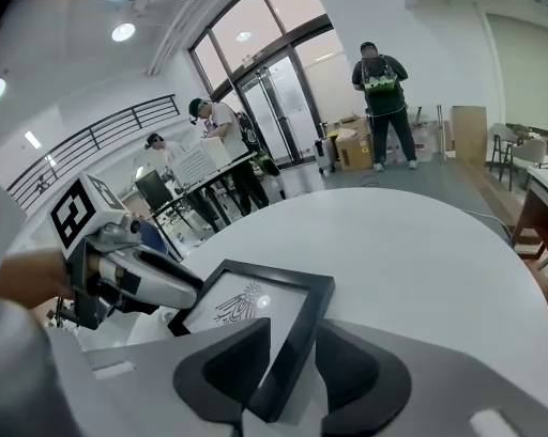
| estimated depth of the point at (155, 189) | 2.088 m |
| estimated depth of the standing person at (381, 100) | 1.365 m |
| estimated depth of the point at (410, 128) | 1.438 m |
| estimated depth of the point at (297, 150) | 3.699 m |
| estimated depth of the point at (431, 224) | 0.144 m |
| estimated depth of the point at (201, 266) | 0.266 m |
